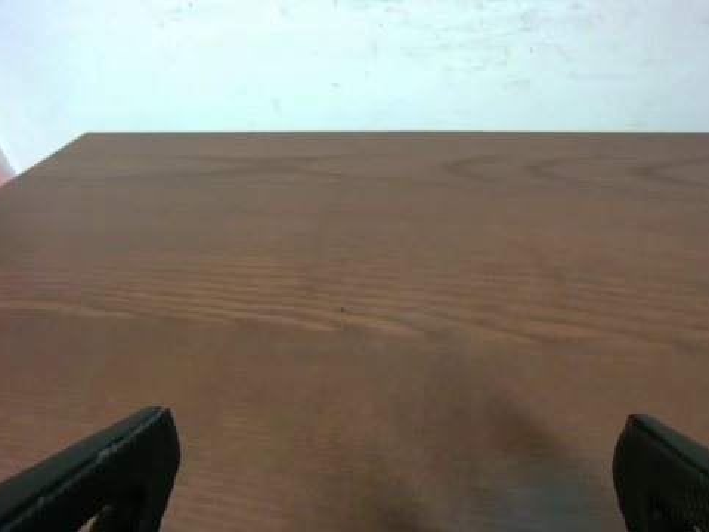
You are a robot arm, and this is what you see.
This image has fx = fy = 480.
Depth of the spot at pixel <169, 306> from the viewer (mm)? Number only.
380

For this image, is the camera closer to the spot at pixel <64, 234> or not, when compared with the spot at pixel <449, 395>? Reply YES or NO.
NO

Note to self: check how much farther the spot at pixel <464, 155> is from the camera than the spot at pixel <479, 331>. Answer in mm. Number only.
210

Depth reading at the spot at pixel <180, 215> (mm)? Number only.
493

